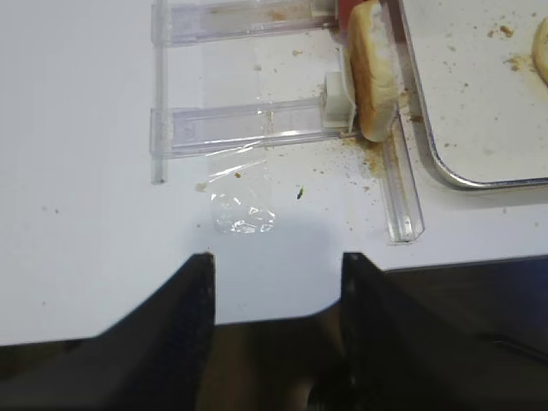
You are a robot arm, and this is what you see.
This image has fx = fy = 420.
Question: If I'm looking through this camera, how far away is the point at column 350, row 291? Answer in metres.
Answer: Roughly 0.105 m from the viewpoint.

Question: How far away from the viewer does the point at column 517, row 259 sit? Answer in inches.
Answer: 11.0 in, roughly.

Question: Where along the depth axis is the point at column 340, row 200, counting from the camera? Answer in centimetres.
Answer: The depth is 29.8 cm.

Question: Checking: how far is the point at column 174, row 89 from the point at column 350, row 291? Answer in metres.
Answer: Somewhere around 0.272 m.

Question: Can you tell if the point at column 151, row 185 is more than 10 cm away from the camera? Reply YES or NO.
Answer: YES

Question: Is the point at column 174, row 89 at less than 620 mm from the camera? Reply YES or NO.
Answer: YES

